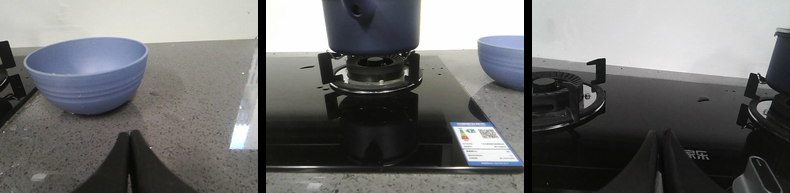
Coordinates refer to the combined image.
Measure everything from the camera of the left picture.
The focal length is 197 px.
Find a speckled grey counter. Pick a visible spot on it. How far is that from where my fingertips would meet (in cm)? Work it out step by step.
Where the fingertips would meet: at (131, 145), depth ~ 11.7 cm
Speckled grey counter: at (193, 100), depth ~ 27.3 cm
Ahead = object depth - fingertip depth = 27.3 - 11.7 = 15.6 cm
Right of the fingertips ~ 8.7 cm
Down from the fingertips ~ -2.0 cm
Distance = sqrt(ahead**2 + right**2 + down**2) = sqrt(15.6**2 + 8.7**2 + (-2.0)**2) = 18.0 cm
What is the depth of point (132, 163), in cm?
8.9
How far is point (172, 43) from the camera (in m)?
0.520
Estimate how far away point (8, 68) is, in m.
0.373
